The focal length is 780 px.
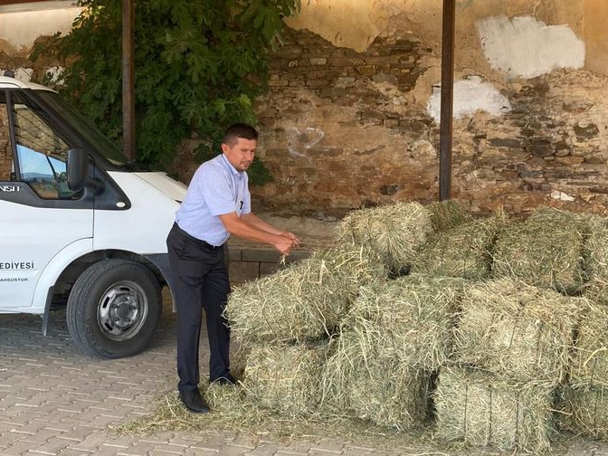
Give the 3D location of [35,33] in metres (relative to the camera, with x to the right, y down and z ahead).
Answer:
(-4.35, -3.15, 12.64)

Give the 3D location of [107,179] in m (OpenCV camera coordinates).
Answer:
(-1.59, -0.39, 6.31)

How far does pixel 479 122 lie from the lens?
36.1 feet

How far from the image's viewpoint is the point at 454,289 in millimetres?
4877

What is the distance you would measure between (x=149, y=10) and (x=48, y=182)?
510cm

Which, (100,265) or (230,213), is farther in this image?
(100,265)

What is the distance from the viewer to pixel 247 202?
5.62 meters

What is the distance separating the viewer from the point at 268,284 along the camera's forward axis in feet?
16.9

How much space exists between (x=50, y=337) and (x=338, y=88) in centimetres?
598

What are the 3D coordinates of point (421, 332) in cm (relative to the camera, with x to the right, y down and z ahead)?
(70, 62, 467)

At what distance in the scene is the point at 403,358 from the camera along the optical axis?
470 centimetres

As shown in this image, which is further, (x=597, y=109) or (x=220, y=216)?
(x=597, y=109)

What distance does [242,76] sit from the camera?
1093 cm

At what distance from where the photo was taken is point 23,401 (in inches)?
218

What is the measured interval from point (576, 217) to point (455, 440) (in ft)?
7.07

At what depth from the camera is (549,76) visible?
34.7 ft

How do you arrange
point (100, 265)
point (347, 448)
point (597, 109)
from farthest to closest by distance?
point (597, 109), point (100, 265), point (347, 448)

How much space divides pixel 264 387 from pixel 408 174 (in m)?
6.71

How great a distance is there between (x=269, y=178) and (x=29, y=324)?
16.2 feet

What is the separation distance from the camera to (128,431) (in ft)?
16.2

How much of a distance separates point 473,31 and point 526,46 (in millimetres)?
748

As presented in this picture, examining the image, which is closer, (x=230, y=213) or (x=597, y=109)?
(x=230, y=213)

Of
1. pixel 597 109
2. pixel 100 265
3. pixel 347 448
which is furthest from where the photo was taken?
pixel 597 109
